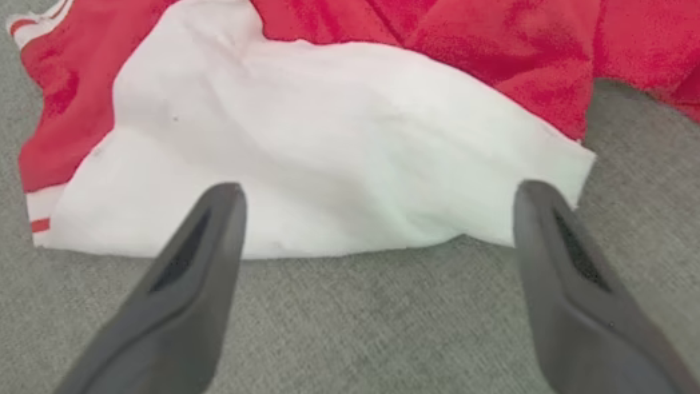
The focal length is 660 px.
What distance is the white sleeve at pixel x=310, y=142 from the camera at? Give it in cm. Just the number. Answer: 17.9
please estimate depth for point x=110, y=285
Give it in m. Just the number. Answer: 0.210
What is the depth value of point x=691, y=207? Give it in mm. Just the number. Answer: 177
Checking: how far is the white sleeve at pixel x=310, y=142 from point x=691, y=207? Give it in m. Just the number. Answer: 0.105
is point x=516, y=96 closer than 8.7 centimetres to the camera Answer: No.
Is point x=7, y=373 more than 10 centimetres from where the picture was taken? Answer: Yes.
